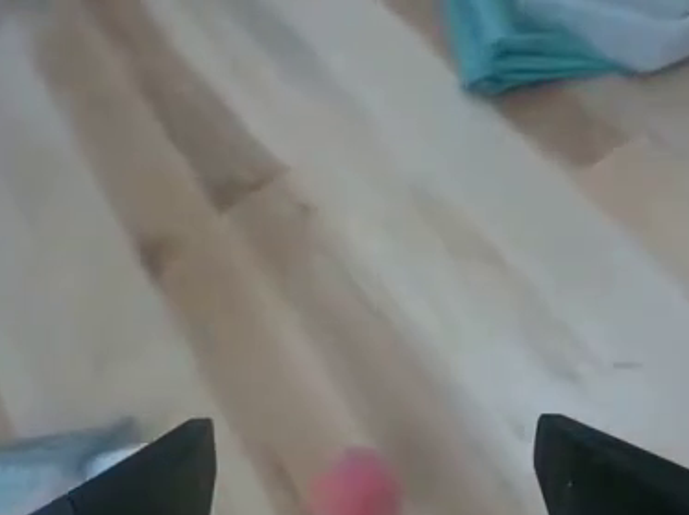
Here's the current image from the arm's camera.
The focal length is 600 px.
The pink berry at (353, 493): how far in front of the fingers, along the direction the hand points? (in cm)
About 7.9 centimetres.

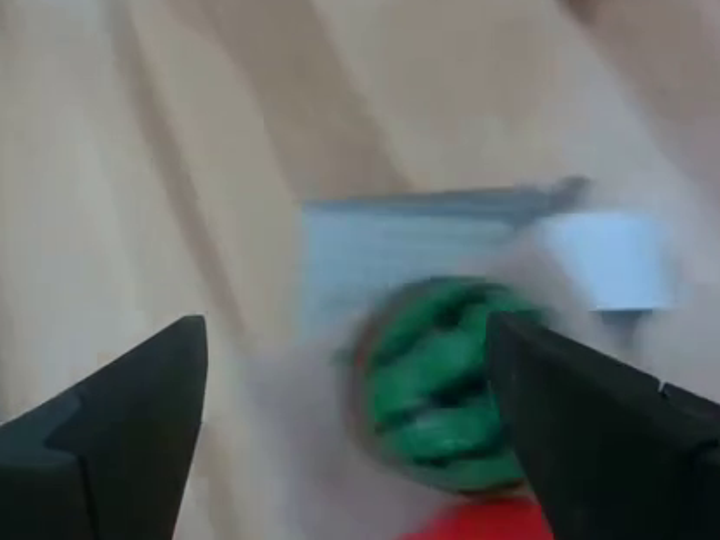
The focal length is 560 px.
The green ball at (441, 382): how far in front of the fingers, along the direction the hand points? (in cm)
About 2.2 centimetres.

